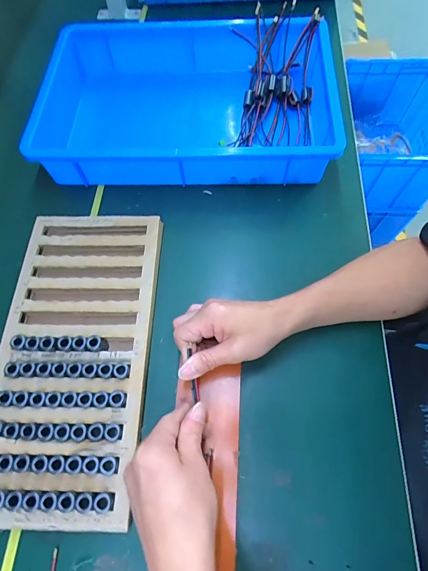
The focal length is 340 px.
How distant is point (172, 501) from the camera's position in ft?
0.84

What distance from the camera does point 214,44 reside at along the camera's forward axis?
0.54 m

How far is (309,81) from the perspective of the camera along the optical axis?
540 mm

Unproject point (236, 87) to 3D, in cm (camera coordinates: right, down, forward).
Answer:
(3.9, -34.9, 59.7)

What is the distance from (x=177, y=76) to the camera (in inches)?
22.72

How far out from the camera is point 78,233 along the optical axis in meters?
0.46

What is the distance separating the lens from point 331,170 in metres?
0.49

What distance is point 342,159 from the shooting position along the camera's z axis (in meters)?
0.48

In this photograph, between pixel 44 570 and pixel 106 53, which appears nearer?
pixel 44 570

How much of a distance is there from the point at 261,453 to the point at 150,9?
78.3cm

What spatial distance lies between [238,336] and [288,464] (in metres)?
0.16

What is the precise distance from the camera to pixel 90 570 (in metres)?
0.33

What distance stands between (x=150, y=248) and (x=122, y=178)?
12.6 centimetres

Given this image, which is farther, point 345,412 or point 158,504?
point 345,412

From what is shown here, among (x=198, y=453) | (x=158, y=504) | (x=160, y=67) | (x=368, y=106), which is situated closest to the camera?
(x=158, y=504)

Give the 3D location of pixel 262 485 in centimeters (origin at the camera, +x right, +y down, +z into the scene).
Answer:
(5.1, 21.2, 36.0)

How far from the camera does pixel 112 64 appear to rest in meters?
0.56

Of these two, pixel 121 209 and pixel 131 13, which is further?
pixel 131 13

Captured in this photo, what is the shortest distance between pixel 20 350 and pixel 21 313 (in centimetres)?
4.7

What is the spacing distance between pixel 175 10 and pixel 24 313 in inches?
25.12

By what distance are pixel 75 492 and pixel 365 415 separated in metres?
0.32

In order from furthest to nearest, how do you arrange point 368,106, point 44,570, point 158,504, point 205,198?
point 368,106
point 205,198
point 44,570
point 158,504

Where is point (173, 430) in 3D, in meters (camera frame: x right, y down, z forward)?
(-0.038, 0.136, 0.317)
